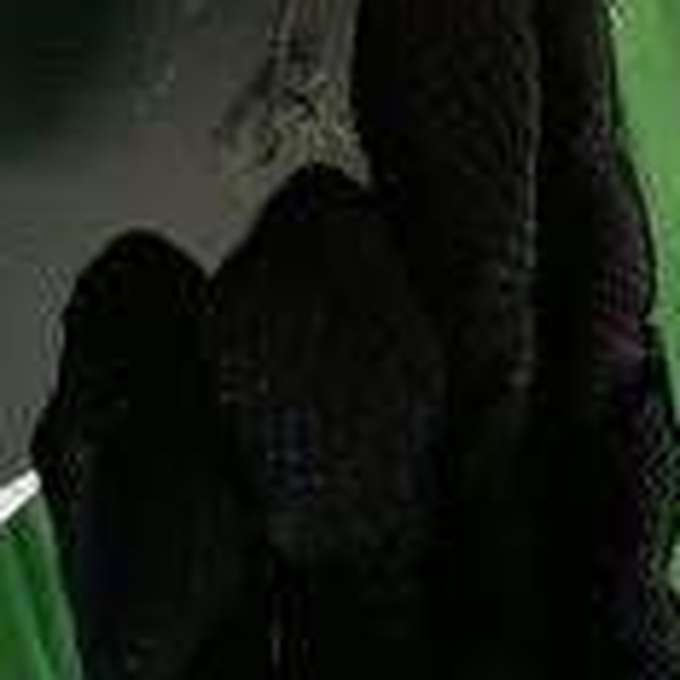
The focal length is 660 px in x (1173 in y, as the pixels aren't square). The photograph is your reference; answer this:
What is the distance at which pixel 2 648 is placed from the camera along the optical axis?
4.829ft

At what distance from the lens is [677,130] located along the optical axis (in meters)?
1.315

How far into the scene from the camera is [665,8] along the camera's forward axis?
1.306 metres

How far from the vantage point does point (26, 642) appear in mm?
1476

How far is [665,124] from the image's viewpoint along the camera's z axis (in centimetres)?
131.2

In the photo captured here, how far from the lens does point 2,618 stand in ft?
4.829
